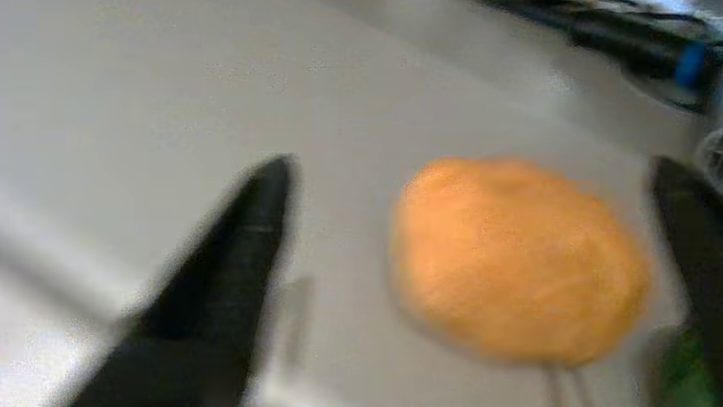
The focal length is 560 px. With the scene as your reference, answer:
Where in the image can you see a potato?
[517,260]

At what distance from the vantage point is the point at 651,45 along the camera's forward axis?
1.224 ft

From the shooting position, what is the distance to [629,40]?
38.1cm

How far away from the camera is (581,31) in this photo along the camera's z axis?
1.293 ft

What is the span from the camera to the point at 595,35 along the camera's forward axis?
39.1cm

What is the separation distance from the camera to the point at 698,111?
0.346 metres
